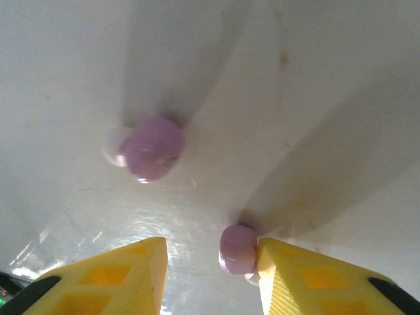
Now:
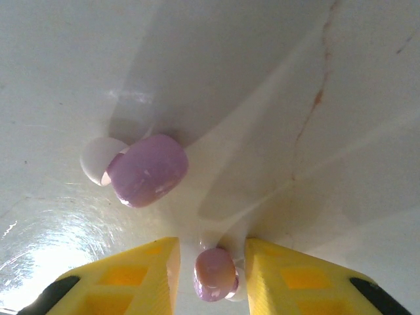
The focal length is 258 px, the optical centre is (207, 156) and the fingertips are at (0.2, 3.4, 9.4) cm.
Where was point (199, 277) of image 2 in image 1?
[223, 254]
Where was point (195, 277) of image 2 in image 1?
[219, 254]
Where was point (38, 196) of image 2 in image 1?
[88, 187]
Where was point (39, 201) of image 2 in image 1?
[89, 192]
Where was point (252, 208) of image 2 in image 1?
[260, 181]
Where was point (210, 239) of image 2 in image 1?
[232, 215]
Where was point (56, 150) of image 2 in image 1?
[90, 145]
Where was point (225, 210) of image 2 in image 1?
[236, 184]
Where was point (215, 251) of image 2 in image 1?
[236, 226]
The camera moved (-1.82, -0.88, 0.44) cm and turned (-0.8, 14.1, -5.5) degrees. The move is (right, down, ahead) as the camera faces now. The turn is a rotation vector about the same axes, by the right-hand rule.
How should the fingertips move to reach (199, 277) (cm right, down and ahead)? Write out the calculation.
Same point in image 1: (223, 254)
Lens distortion: small
With the camera's turn undone = (223, 254) rotated by (0.8, -14.1, 5.5) degrees = (150, 250)
Disparity in x = 150 - 199 = -49 px
Pixels from centre = 150 - 207 = -57 px
Depth = (focal length * move right - pixels from centre * move ahead) / disparity = (258 * (-1.82) - (-57) * 0.44) / (-49) = (-469.56 - (-25.08)) / (-49) = -444.48 / (-49) = 9.1 cm
Right of the camera = (x - centre x) * depth / focal length = (199 - 207) * 9.1 / 258 = -0.3 cm
Down from the camera = (y - centre y) * depth / focal length = (277 - 156) * 9.1 / 258 = 4.3 cm
Offset = (right, down, depth) - fingertips = (-0.3, 4.3, 9.1) - (0.2, 3.4, 9.4) = (-0.5, 0.9, -0.3) cm
Between the fingers? yes
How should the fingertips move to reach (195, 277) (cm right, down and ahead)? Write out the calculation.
Same point in image 1: (219, 254)
Lens distortion: small
With the camera's turn undone = (219, 254) rotated by (0.8, -14.1, 5.5) degrees = (145, 250)
Disparity in x = 145 - 195 = -50 px
Pixels from centre = 145 - 207 = -62 px
Depth = (focal length * move right - pixels from centre * move ahead) / disparity = (258 * (-1.82) - (-62) * 0.44) / (-50) = (-469.56 - (-27.28)) / (-50) = -442.28 / (-50) = 8.8 cm
Right of the camera = (x - centre x) * depth / focal length = (195 - 207) * 8.8 / 258 = -0.4 cm
Down from the camera = (y - centre y) * depth / focal length = (277 - 156) * 8.8 / 258 = 4.1 cm
Offset = (right, down, depth) - fingertips = (-0.4, 4.1, 8.8) - (0.2, 3.4, 9.4) = (-0.6, 0.7, -0.6) cm
Between the fingers? yes
